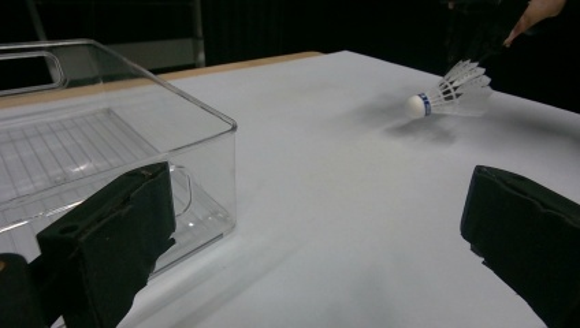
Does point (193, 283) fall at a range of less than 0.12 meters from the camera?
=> no
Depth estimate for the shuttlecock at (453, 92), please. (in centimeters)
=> 32.4 centimeters
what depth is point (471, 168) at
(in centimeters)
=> 30.2 centimeters
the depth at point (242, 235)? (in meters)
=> 0.202 meters
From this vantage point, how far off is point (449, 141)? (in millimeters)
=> 352 millimeters
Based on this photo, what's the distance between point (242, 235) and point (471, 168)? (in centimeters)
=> 24.3 centimeters
